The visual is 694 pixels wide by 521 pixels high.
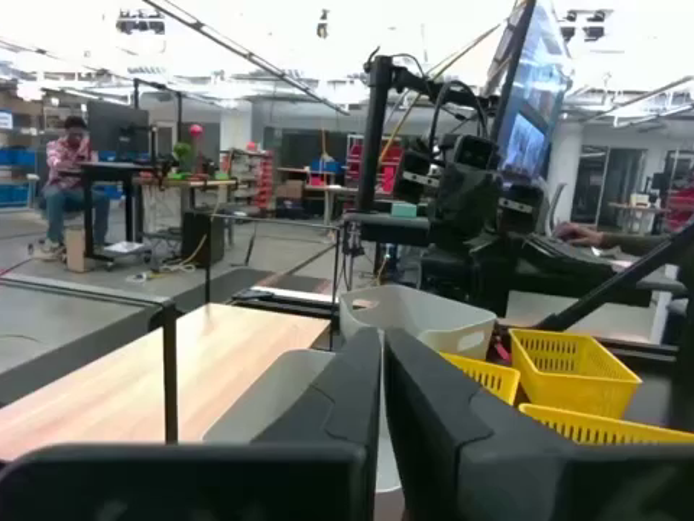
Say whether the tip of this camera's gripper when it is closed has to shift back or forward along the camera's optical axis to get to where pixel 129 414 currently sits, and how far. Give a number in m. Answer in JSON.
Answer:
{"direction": "forward", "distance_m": 0.313}

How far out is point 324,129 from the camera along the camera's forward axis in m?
4.794

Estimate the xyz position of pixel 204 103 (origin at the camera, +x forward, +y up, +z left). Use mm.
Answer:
(4858, 1635, 1487)

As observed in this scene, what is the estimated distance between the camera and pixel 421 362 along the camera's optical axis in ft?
0.278

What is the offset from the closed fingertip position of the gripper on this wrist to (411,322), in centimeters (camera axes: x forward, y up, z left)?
(62.8, -7.7, -9.2)

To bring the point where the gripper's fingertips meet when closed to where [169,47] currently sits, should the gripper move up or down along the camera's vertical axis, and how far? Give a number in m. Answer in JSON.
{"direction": "up", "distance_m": 2.153}

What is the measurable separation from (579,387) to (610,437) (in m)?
0.090

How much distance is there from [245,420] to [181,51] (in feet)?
16.634

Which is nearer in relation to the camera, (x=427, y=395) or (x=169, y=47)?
(x=427, y=395)

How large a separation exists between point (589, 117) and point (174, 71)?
4.011m

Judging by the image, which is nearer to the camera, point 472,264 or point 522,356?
point 522,356

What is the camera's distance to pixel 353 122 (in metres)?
4.750

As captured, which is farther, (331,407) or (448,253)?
(448,253)

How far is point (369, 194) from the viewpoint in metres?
1.220

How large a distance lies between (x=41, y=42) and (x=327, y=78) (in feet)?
9.018

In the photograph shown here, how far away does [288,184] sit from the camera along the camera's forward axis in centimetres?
484.5

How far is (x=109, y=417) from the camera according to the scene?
1.364ft

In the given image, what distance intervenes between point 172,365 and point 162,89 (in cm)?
502.5

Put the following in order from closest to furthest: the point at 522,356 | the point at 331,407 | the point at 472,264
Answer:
the point at 331,407
the point at 522,356
the point at 472,264

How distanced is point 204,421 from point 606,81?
15.391 ft

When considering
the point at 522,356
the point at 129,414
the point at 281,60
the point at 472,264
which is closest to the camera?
the point at 129,414

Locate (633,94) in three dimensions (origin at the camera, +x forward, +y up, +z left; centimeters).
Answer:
(404.5, 142.5, -246.8)

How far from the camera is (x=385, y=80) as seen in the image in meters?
1.144

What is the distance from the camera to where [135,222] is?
4350mm

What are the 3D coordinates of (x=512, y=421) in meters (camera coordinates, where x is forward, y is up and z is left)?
(0.063, -0.022, -0.022)

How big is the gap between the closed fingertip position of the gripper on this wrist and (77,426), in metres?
0.400

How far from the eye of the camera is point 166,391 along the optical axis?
12.02 inches
